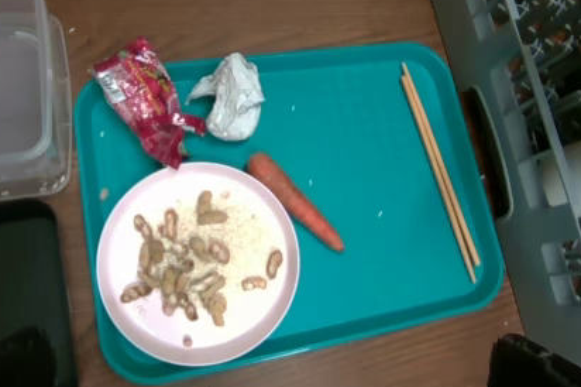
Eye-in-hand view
Prompt: What are the components, in centimetres, of the vector that starts at the fingertips and ends at the carrot? Use camera axes x forward, y left, z up.
Response: (35.3, 0.9, 5.4)

Prompt: where's the red wrapper relative to the fingertips? xyz in centimetres, axes x forward, y left, z up
Response: (34.2, 13.8, 14.4)

